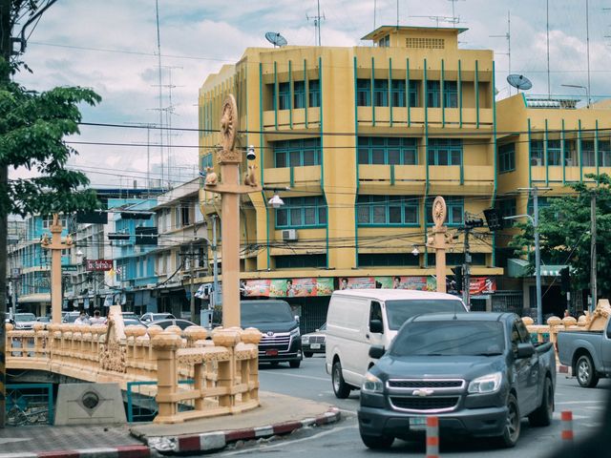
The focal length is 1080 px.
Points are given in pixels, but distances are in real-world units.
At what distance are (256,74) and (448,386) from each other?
51.6m

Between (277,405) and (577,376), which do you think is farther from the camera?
(577,376)

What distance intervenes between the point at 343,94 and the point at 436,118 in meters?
5.71

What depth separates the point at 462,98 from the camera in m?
64.0

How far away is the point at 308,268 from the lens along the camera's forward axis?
206 feet

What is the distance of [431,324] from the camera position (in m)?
14.1

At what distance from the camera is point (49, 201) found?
14953mm

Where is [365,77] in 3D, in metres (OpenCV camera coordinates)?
(3.44, -8.72, 62.38)

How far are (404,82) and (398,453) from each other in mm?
51941

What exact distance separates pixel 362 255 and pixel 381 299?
141 feet

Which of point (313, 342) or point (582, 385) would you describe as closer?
point (582, 385)

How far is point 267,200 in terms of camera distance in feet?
207

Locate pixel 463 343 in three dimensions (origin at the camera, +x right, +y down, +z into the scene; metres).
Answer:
(2.01, 1.45, 13.77)

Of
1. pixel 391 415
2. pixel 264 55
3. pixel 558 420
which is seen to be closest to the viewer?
pixel 391 415

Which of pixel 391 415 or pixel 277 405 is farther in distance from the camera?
pixel 277 405

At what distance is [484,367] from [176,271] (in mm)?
63285

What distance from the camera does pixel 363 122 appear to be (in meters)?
62.1

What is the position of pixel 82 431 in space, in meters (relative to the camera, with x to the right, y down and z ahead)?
(-3.30, 3.00, 16.02)

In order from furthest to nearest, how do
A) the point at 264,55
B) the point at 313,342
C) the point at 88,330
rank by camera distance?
the point at 264,55
the point at 313,342
the point at 88,330

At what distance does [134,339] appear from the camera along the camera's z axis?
76.0ft

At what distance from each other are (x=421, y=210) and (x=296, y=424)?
4846 centimetres

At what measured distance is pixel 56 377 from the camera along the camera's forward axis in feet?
118

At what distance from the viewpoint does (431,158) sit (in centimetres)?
6353
